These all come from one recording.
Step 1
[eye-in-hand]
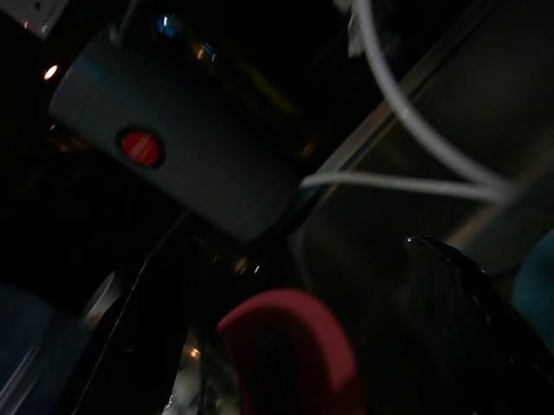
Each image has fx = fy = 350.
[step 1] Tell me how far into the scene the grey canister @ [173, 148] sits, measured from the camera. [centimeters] 34.4 cm
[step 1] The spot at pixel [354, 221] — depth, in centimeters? 40.9 cm
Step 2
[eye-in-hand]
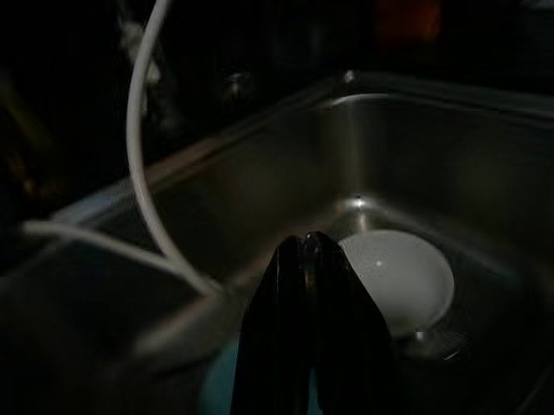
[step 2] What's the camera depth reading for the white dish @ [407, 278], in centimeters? 42.0 cm
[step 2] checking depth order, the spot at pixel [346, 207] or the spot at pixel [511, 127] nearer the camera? the spot at pixel [511, 127]
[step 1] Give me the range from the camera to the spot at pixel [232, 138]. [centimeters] 37.0 cm
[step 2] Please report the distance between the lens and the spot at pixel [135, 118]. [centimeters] 27.7 cm
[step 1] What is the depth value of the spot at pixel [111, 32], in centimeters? 30.1 cm
